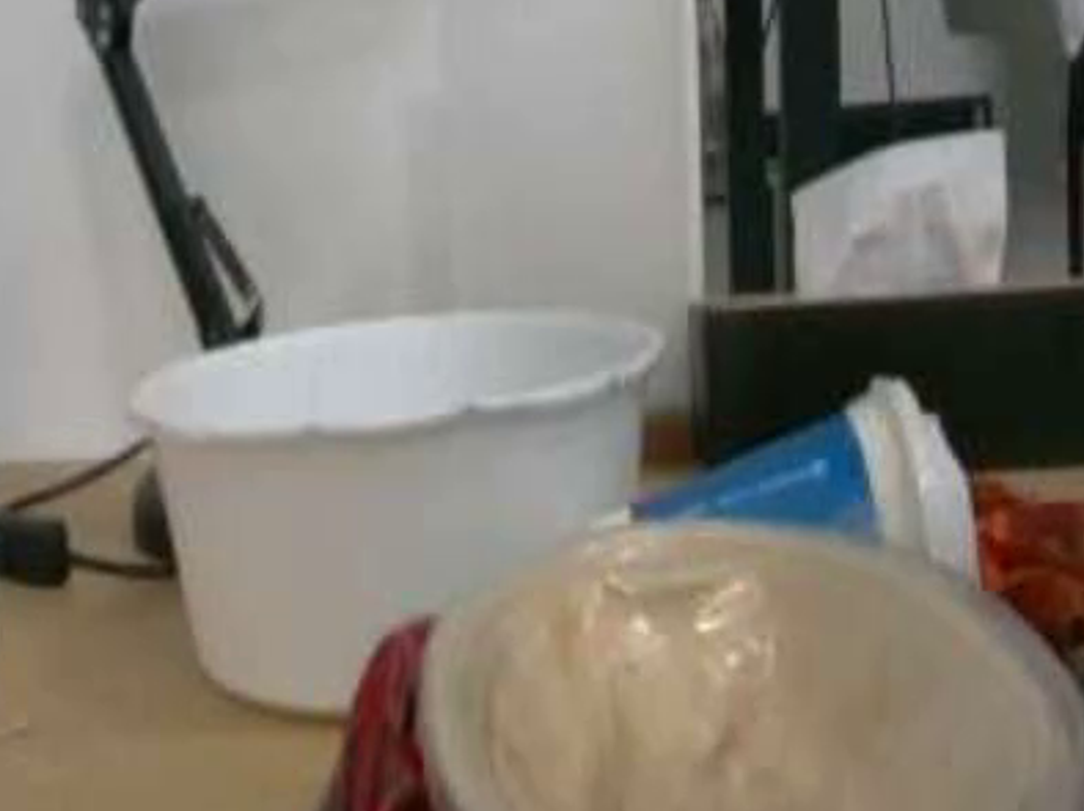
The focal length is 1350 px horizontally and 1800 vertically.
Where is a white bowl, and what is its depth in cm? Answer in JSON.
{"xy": [356, 476], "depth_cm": 46.7}
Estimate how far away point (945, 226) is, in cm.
76.6
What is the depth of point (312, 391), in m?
0.652
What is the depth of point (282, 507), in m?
0.477
